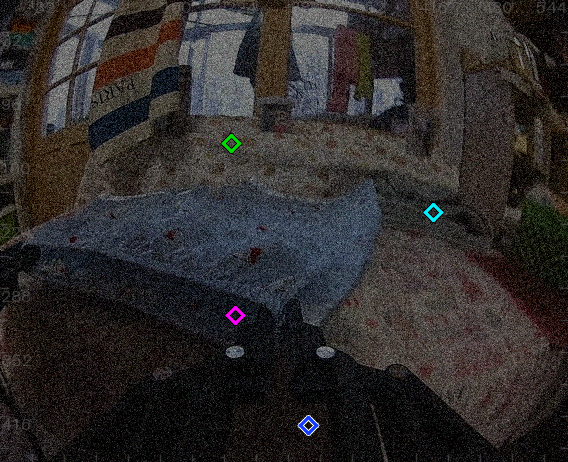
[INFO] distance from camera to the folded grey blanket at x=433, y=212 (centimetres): 38.2
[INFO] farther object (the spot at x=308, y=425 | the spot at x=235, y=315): spot at x=235, y=315
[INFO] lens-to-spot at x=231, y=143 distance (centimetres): 53.8
